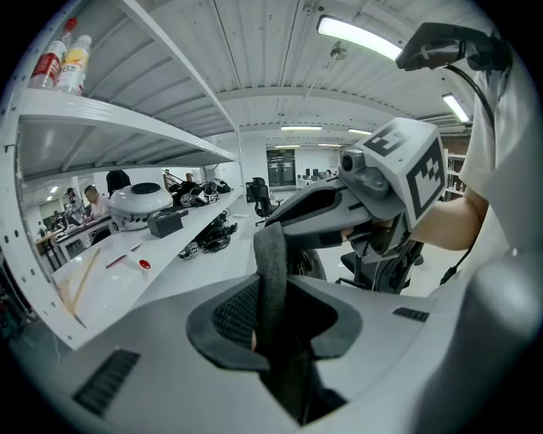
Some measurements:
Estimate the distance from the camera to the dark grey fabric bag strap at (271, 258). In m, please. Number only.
0.105
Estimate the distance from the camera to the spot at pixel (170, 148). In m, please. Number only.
0.600
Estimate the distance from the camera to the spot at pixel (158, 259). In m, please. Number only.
0.298
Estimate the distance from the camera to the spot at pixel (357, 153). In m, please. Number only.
0.115
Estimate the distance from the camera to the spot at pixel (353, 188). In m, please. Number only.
0.119
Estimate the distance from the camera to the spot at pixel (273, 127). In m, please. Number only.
4.327
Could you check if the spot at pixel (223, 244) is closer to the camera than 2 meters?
Yes.
